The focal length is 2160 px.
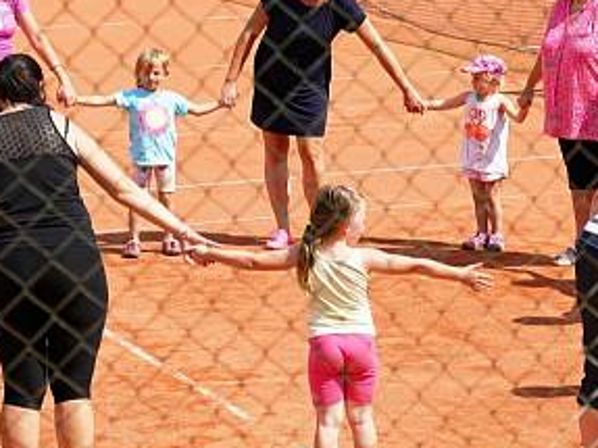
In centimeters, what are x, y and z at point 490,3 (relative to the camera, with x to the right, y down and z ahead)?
(185, -213, 2076)

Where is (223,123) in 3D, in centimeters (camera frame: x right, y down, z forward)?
(-54, -72, 1547)

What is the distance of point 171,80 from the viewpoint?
682 inches

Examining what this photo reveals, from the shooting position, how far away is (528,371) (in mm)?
9300

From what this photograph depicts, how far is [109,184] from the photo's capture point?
6.82 metres

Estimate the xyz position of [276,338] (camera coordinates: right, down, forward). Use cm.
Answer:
(-11, 52, 988)

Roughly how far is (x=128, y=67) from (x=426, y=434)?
1016cm

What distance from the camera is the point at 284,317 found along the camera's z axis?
33.7ft

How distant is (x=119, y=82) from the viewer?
57.2 feet

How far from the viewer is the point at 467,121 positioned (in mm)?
11323

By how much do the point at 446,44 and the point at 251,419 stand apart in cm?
1075

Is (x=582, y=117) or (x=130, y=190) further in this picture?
(x=582, y=117)

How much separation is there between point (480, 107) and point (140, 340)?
2.44m

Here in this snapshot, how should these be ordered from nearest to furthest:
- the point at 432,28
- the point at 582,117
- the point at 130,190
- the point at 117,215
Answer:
the point at 130,190 < the point at 582,117 < the point at 117,215 < the point at 432,28

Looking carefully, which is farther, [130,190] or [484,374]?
[484,374]

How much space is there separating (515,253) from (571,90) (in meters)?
1.63

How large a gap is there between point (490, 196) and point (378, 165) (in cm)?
258

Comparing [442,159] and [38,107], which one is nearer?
[38,107]

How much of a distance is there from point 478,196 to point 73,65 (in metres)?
7.63

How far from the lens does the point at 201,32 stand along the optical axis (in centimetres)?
1967

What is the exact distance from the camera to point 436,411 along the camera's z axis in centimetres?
875

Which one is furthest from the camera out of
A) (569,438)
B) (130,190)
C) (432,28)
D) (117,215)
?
(432,28)

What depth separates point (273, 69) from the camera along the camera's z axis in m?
10.9
